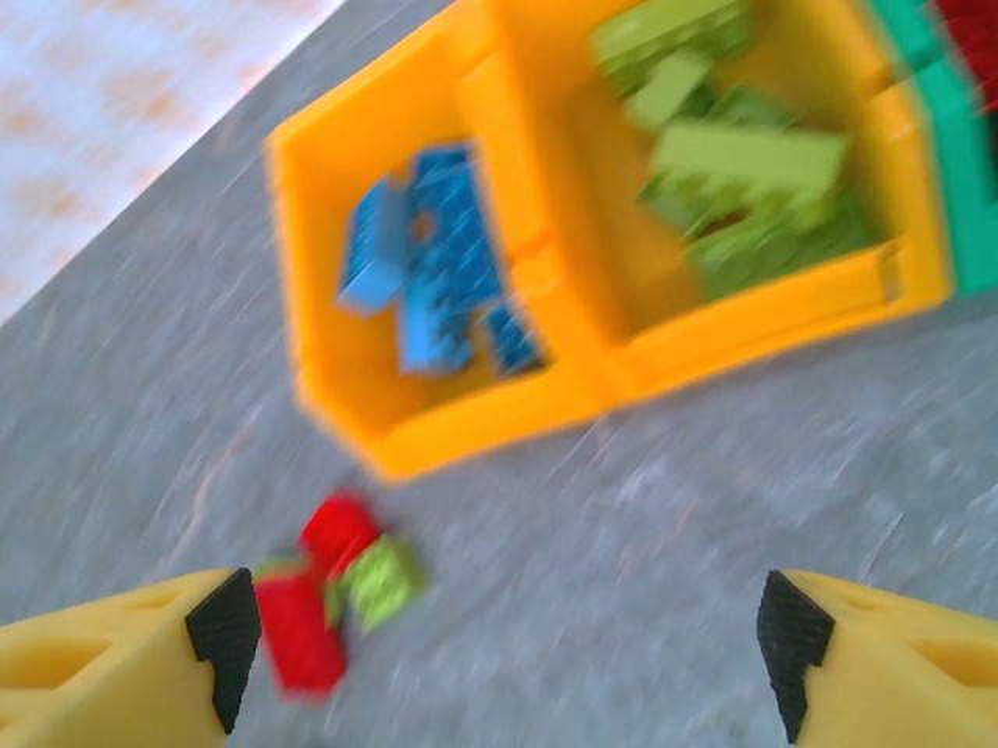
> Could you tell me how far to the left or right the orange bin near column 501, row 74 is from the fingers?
0.2 cm to the left
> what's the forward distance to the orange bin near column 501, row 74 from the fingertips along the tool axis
19.6 cm
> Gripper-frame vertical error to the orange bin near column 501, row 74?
7.2 cm up
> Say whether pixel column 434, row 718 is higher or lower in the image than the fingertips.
lower
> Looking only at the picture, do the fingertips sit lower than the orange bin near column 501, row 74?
yes
